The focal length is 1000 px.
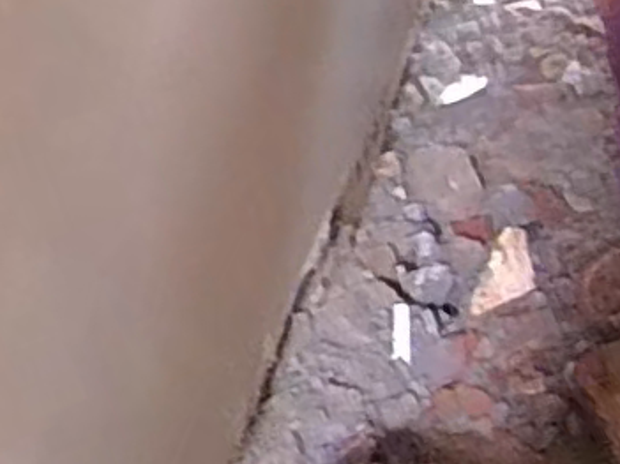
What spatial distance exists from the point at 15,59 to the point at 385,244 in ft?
2.710

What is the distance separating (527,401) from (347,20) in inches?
17.77

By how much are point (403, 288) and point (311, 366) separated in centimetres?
16.5

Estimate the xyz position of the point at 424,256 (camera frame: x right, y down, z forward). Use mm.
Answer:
(141, 30, 1208)

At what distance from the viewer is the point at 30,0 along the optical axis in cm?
43.1

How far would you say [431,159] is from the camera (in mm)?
1254

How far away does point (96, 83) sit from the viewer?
51.1 cm

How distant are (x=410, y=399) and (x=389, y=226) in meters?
0.251

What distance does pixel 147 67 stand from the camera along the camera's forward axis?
56.1cm

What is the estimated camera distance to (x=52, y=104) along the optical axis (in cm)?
47.2

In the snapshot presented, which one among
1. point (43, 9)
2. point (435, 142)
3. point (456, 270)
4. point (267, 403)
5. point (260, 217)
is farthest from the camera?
point (435, 142)

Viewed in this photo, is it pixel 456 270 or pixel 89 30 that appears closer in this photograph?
pixel 89 30

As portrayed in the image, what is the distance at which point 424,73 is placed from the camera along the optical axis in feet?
4.462

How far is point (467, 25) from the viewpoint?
4.454 ft

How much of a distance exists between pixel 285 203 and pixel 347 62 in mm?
171

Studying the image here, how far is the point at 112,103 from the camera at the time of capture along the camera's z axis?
1.757 feet

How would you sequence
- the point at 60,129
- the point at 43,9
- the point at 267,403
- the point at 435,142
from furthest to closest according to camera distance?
the point at 435,142, the point at 267,403, the point at 60,129, the point at 43,9

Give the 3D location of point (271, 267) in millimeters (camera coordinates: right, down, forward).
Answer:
(-35, 33, 934)

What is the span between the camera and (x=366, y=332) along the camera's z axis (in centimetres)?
110.5

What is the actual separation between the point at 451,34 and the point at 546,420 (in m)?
0.580

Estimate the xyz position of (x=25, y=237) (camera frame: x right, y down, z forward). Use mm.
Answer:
(-133, 3, 486)

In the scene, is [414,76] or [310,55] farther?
[414,76]
